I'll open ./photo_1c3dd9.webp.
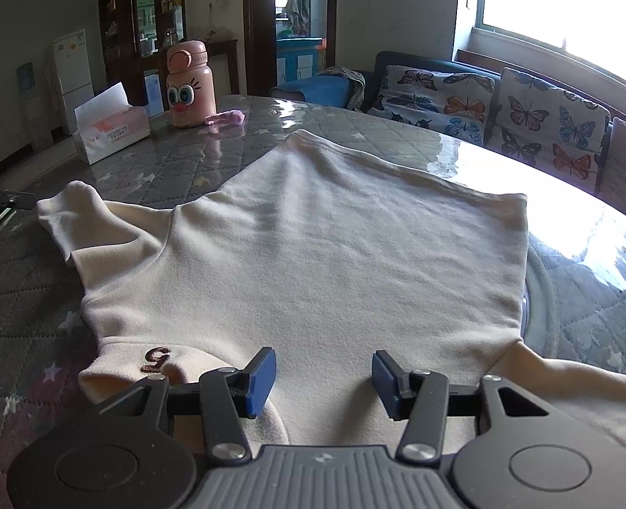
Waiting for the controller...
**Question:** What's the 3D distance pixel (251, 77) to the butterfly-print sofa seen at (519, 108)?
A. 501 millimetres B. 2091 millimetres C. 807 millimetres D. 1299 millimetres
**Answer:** B. 2091 millimetres

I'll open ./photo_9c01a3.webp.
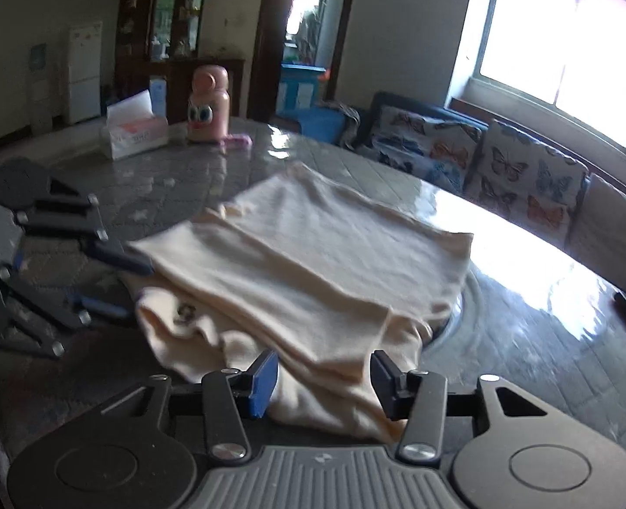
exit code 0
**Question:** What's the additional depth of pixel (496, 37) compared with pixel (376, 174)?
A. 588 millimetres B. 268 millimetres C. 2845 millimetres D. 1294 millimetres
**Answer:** D. 1294 millimetres

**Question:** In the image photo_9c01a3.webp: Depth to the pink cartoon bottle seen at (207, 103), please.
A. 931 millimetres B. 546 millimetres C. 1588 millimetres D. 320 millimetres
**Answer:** B. 546 millimetres

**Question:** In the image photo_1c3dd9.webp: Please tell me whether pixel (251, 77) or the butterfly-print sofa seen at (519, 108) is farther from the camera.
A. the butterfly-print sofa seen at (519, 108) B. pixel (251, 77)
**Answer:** B. pixel (251, 77)

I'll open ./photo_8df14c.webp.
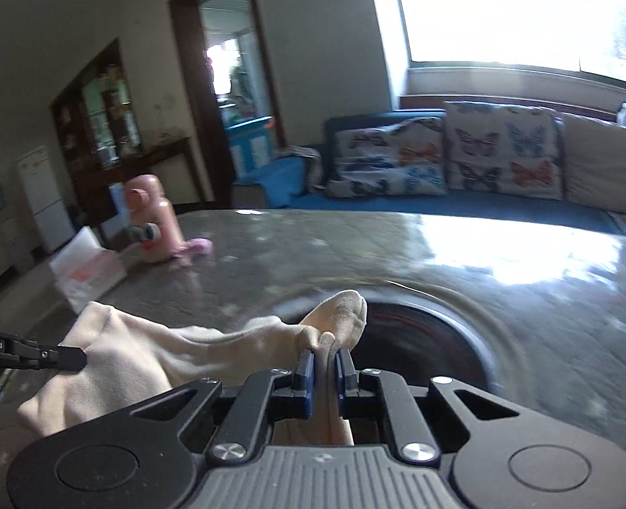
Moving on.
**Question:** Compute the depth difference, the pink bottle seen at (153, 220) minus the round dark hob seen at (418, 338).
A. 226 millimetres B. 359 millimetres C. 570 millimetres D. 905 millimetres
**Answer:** A. 226 millimetres

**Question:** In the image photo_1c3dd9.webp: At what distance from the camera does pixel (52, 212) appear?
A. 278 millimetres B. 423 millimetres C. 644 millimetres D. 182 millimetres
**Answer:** A. 278 millimetres

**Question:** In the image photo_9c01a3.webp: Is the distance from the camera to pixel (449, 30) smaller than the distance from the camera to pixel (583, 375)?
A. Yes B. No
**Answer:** B. No

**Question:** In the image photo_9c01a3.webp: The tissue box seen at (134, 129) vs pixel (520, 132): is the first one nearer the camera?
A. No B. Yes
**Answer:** B. Yes

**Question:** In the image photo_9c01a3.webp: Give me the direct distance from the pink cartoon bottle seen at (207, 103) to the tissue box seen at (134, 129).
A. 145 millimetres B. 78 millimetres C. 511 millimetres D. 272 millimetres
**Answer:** A. 145 millimetres

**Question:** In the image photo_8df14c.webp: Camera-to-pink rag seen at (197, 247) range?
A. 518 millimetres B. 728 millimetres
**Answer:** A. 518 millimetres

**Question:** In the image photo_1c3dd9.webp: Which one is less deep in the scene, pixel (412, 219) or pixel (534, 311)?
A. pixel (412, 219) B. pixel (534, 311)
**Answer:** B. pixel (534, 311)

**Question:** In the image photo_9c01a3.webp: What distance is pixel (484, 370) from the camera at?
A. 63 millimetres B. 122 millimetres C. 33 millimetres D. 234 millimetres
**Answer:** D. 234 millimetres

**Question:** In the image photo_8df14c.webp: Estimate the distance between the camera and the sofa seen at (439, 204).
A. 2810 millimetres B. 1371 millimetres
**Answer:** B. 1371 millimetres

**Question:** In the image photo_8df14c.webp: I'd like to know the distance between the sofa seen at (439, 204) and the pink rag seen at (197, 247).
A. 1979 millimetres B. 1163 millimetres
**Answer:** B. 1163 millimetres

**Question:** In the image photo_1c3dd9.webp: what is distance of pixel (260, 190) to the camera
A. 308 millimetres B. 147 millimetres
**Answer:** A. 308 millimetres

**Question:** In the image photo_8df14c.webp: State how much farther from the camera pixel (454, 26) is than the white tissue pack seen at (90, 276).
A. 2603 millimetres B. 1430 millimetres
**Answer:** B. 1430 millimetres

